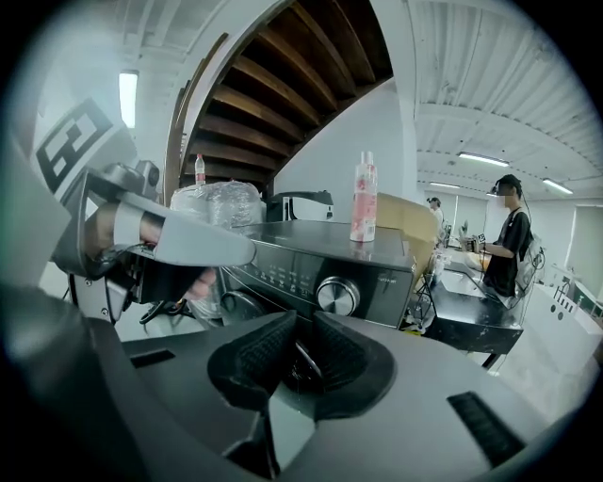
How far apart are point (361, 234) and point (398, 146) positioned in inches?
60.99

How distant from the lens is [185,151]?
92.4cm

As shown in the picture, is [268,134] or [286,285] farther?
[268,134]

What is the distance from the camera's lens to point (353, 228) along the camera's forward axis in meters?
0.33

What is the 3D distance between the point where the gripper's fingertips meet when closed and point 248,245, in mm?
64

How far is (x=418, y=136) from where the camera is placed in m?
2.06

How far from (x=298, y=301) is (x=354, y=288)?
0.12m

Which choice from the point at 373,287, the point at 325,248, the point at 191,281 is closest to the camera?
the point at 191,281

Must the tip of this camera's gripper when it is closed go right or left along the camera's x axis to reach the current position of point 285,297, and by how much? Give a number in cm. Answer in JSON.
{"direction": "left", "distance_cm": 3.2}

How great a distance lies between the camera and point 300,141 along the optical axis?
1581mm

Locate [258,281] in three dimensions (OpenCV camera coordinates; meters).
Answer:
(-0.112, 0.094, 0.328)

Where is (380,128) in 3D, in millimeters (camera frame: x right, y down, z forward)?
(807, -1235, 1178)

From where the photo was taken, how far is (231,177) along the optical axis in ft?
5.18

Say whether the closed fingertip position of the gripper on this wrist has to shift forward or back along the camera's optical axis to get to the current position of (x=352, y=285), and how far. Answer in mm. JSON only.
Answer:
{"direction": "forward", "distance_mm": 94}

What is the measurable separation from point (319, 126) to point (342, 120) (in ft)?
0.92

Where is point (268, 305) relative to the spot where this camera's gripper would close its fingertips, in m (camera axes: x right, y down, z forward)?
(-0.083, 0.099, 0.218)

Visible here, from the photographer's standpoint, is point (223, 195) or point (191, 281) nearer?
point (191, 281)

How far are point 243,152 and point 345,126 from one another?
3.976 ft

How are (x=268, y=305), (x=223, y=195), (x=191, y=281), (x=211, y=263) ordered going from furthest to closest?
(x=223, y=195), (x=268, y=305), (x=191, y=281), (x=211, y=263)

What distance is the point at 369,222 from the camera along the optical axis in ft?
1.02

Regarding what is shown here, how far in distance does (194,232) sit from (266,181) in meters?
2.23

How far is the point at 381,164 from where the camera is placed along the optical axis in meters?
1.29

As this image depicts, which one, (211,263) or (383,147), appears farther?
(383,147)

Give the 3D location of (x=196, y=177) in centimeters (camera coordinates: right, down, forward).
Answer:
(-74.7, -45.2, 78.8)

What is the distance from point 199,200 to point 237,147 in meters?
1.09

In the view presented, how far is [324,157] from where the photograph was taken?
1.55 m

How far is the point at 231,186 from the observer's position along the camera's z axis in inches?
30.54
